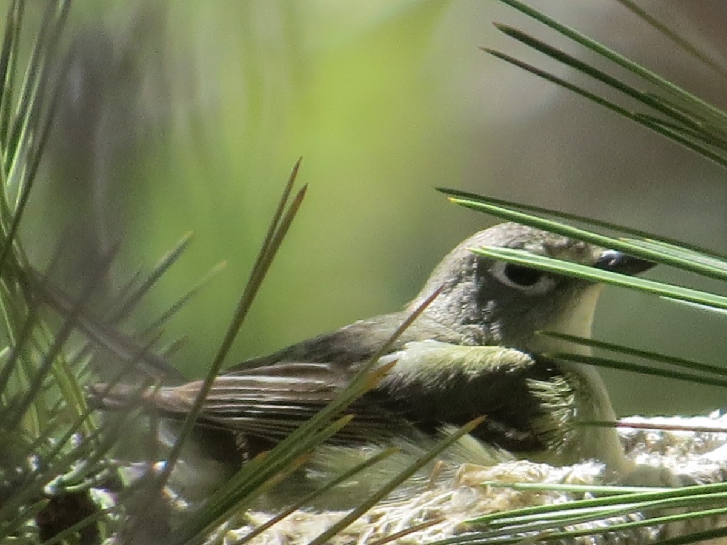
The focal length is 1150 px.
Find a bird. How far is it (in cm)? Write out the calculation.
Pixel: (436, 362)
Edge pixels: (100, 406), (650, 266)
Apparent size = sqrt((650 - 100)**2 + (406 - 266)**2) = 568 px
Actual size ~ 11.5 cm
Distance = focal length * actual size / apparent size = 1150 * 11.5 / 568 = 23.3 cm
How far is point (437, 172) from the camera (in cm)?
30.4
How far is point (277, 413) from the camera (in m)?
0.216
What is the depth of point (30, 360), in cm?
14.6
